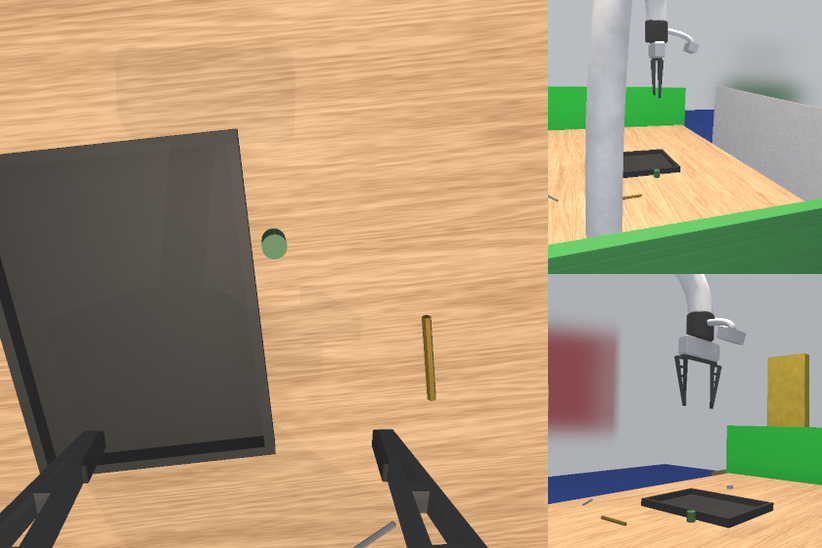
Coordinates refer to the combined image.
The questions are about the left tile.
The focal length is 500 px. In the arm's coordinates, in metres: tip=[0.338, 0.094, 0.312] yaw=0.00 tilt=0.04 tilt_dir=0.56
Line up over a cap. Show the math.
Cap: at (274, 244)
Spot straight below the gripper: (248, 248)
Gap right in the image ≈ 0.017 m
Gap up in the image ≈ 0.004 m
Image right, in the arm's axes = (cos(yaw), sin(yaw)) = (cos(0.00), sin(0.00)) = (1.000, 0.000)
Image up, in the arm's axes = (-sin(yaw), cos(yaw)) = (0.000, 1.000)
Move = gap right × image right + gap up × image up = 0.017 × (1.000, 0.000) + 0.004 × (0.000, 1.000) = (0.017, 0.004) m
Goal = tip + move = (0.338, 0.094) + (0.017, 0.004) = (0.355, 0.098) m
Length of the move = √(0.017² + 0.004²) = 0.017 m
Lined up already (within 0.02 m)? 0.017 < 0.02, so yes
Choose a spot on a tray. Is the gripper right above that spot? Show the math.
Tray: at (134, 301)
Spot straight below the gripper: (248, 248)
Gap right in the image ≈ -0.085 m
Gap up in the image ≈ -0.042 m
Image right, in the arm's axes = (cos(yaw), sin(yaw)) = (cos(0.00), sin(0.00)) = (1.000, 0.000)
Image up, in the arm's axes = (-sin(yaw), cos(yaw)) = (0.000, 1.000)
Move = gap right × image right + gap up × image up = -0.085 × (1.000, 0.000) + (-0.042) × (0.000, 1.000) = (-0.085, -0.042) m
Goal = tip + move = (0.338, 0.094) + (-0.085, -0.042) = (0.253, 0.052) m
Length of the move = √((-0.085)² + (-0.042)²) = 0.095 m
Lined up (within 0.02 m)? 0.095 ≥ 0.02, so no
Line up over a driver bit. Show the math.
Driver bit: at (429, 357)
Spot straight below the gripper: (248, 248)
Gap right in the image ≈ 0.137 m
Gap up in the image ≈ -0.091 m
Image right, in the arm's axes = (cos(yaw), sin(yaw)) = (cos(0.00), sin(0.00)) = (1.000, 0.000)
Image up, in the arm's axes = (-sin(yaw), cos(yaw)) = (0.000, 1.000)
Move = gap right × image right + gap up × image up = 0.137 × (1.000, 0.000) + (-0.091) × (0.000, 1.000) = (0.137, -0.091) m
Goal = tip + move = (0.338, 0.094) + (0.137, -0.091) = (0.475, 0.003) m
Length of the move = √(0.137² + (-0.091)²) = 0.164 m
Lined up already (within 0.02 m)? 0.164 ≥ 0.02, so no
